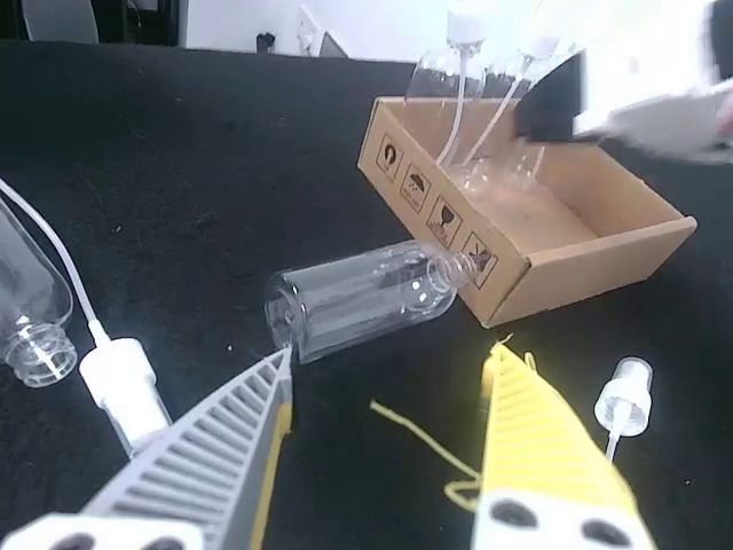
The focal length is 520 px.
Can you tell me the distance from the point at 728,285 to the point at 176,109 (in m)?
0.430

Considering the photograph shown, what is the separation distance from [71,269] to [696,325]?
380 millimetres

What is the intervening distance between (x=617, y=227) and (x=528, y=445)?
0.313 metres

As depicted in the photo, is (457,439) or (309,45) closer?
(457,439)

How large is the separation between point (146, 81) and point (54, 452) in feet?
0.924

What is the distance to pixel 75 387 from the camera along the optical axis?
212 mm

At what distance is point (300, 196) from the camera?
335 mm

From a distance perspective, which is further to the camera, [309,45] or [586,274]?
[309,45]

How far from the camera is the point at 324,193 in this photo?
0.344m

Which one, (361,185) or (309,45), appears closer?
(361,185)

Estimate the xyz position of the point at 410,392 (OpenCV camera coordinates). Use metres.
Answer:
(0.022, 0.057, 0.253)

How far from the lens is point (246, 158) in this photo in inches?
13.68

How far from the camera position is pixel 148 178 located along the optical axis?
0.308 metres

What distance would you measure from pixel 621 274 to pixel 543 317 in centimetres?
5.9

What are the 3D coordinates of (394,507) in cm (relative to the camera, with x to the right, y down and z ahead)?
(1.2, 9.4, 21.1)

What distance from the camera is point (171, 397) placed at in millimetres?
219

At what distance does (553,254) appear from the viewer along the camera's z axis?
0.253 m

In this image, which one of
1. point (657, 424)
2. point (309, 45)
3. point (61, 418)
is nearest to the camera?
point (61, 418)

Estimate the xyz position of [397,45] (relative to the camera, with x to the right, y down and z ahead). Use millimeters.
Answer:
(74, -517, 1168)

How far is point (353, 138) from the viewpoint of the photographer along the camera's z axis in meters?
0.402

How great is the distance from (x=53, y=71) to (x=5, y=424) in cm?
26.8

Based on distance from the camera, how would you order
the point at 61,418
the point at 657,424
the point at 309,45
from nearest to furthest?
the point at 61,418 < the point at 657,424 < the point at 309,45

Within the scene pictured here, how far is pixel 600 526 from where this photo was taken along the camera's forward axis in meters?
0.074
